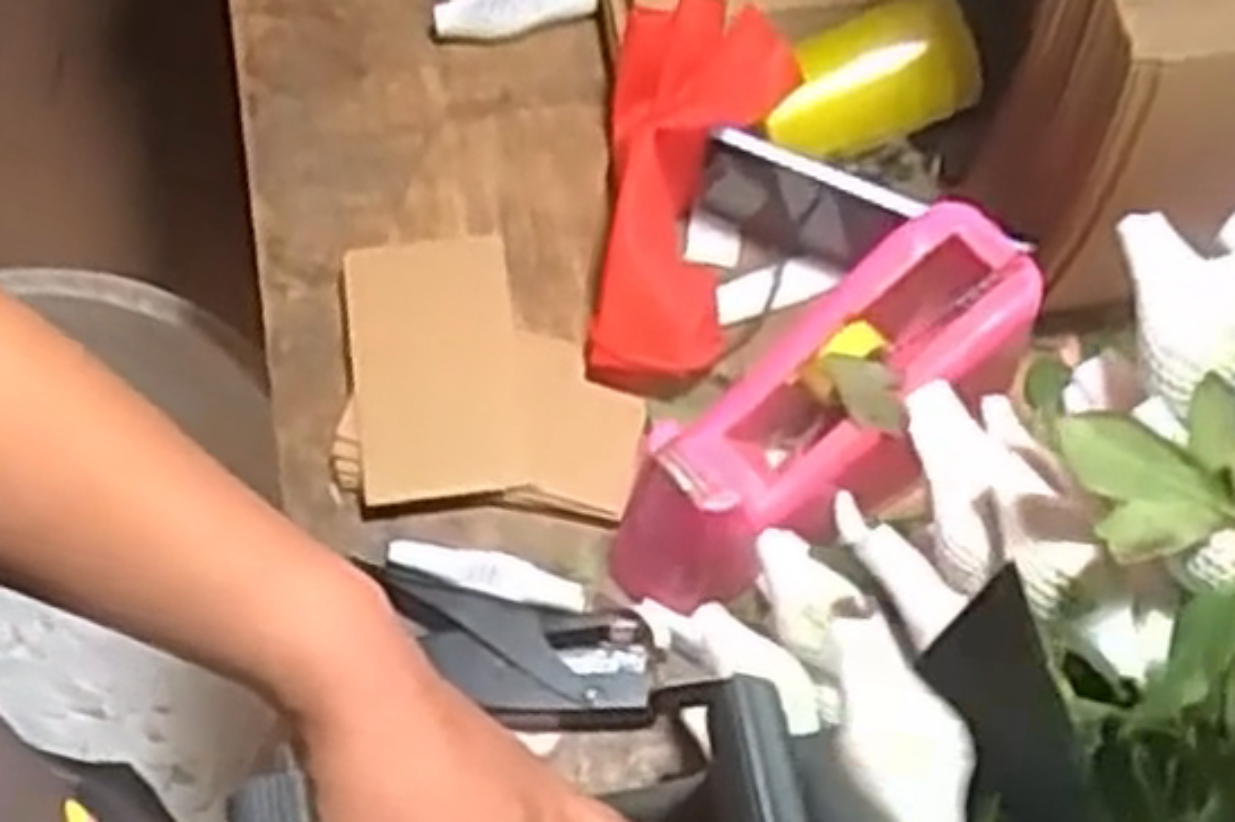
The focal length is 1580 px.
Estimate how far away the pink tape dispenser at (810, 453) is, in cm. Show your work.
Opposite edges: (625, 594), (1030, 252)
Actual span ~ 22.8 cm
Span in the image = sqrt((1030 - 625)**2 + (594 - 252)**2) = 530 px
Depth = focal length * actual span / span in the image = 1580 * 22.8 / 530 = 68.0 cm
